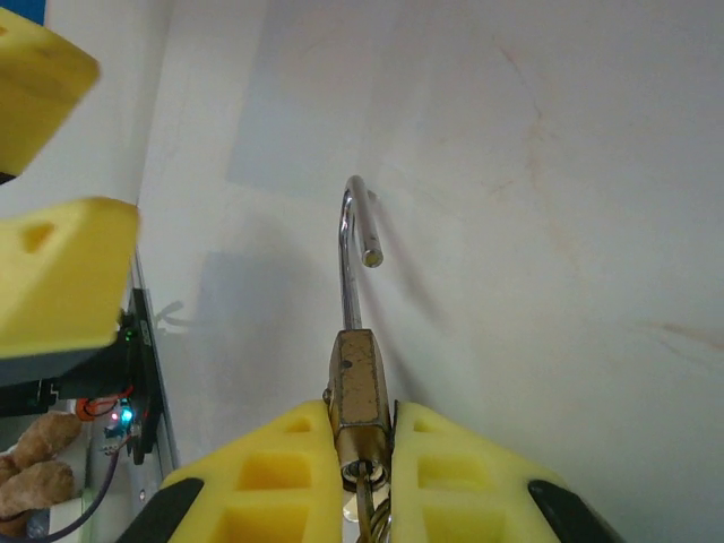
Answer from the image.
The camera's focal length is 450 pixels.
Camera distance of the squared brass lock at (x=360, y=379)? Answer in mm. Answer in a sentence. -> Looking through the camera, the squared brass lock at (x=360, y=379) is about 84 mm away.
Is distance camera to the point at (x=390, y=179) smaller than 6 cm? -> no
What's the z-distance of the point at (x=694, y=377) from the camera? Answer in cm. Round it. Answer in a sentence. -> Measured from the camera, the point at (x=694, y=377) is 6 cm away.
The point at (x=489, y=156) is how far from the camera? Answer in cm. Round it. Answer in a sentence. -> The distance between the lens and the point at (x=489, y=156) is 10 cm.
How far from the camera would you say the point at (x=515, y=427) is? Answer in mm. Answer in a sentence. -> The camera sees the point at (x=515, y=427) at a depth of 82 mm.
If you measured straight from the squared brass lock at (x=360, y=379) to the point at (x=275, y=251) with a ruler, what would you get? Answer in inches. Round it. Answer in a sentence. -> The estimated distance from the point at (x=275, y=251) to the squared brass lock at (x=360, y=379) is 4 in.
